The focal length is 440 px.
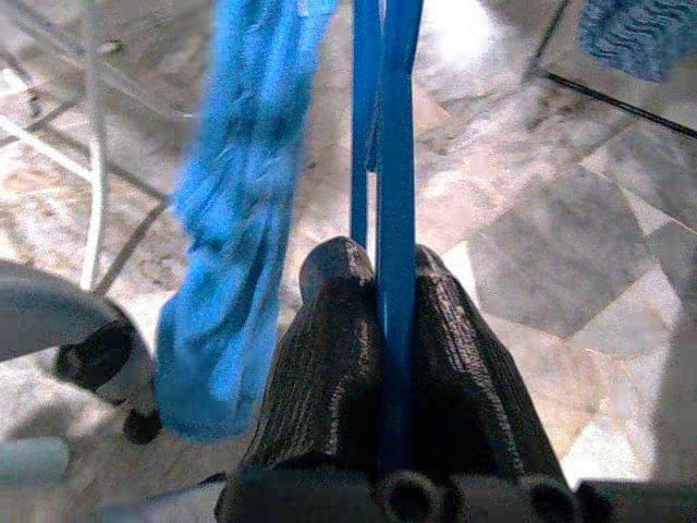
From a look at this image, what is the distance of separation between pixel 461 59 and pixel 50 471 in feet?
4.26

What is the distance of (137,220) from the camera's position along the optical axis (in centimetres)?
94.3

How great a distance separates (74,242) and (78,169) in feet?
0.49

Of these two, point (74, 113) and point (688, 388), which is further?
point (74, 113)

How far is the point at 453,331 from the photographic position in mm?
63

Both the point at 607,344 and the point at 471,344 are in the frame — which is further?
the point at 607,344

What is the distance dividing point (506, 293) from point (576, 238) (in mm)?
226

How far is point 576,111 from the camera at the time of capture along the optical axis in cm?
115.7

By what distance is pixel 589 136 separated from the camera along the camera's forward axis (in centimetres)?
112.1

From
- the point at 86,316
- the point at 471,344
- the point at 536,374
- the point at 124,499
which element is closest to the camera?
the point at 471,344

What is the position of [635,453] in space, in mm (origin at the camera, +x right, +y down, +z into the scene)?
(528, 361, 807)

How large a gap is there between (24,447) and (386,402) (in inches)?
32.71

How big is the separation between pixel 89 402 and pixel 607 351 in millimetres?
985

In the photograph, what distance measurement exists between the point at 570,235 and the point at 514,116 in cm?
35.8

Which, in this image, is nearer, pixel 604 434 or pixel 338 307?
pixel 338 307

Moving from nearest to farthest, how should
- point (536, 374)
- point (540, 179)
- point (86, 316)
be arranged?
point (86, 316), point (536, 374), point (540, 179)

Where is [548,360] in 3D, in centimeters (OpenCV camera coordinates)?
(39.8, 20.5, 87.4)

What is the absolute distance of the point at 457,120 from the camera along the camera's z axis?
1.13 meters

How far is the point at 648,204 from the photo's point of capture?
1035 millimetres

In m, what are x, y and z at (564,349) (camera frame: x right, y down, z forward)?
(0.436, 0.185, 0.884)

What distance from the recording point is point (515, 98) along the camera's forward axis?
3.833ft

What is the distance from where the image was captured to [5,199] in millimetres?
949

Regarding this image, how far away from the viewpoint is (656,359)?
0.88m
